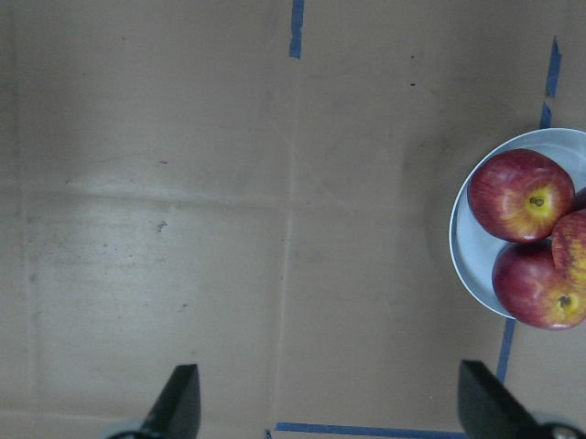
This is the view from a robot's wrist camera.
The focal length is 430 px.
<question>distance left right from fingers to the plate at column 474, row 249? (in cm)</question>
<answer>right 15.8 centimetres</answer>
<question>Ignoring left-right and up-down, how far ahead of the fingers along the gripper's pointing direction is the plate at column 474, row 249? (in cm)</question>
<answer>approximately 25.1 centimetres</answer>
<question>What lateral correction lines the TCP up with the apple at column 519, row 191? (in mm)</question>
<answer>right 164 millimetres</answer>
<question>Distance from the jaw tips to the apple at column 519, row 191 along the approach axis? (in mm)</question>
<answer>approximately 184 millimetres</answer>
